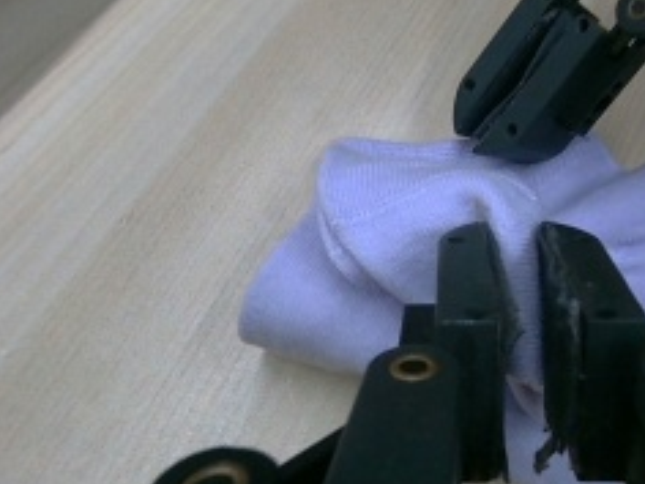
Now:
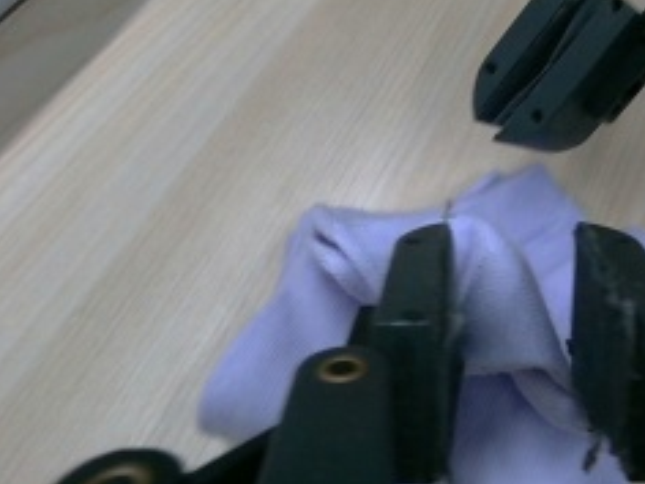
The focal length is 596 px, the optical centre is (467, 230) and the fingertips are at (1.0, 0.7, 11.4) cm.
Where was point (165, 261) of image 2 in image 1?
[208, 173]
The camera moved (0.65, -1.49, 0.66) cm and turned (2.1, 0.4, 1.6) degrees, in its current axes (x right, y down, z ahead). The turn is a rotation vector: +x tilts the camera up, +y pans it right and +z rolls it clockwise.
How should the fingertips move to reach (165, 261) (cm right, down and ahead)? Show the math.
Same point in image 1: (208, 173)
Lens distortion: small
With the camera's turn undone = (208, 173) rotated by (-2.1, -0.4, -1.6) degrees = (203, 202)
Shift in y = 202 − 261 = -59 px
Pixels from centre = 202 − 230 = -28 px
Depth = (focal length × move down − pixels from centre × move ahead) ÷ shift = (596 × (-1.49) − (-28) × 0.66) ÷ (-59) = (-888.04 − (-18.48)) ÷ (-59) = -869.56 ÷ (-59) = 14.7 cm
Right of the camera = (x − centre x) × depth ÷ focal length = (165 − 467) × 14.7 ÷ 596 = -7.4 cm
Down from the camera = (y − centre y) × depth ÷ focal length = (261 − 230) × 14.7 ÷ 596 = 0.8 cm
Offset = (right, down, depth) − fingertips = (-7.4, 0.8, 14.7) − (1.0, 0.7, 11.4) = (-8.4, 0.1, 3.3) cm
Would closing now pinch that exact spot? no
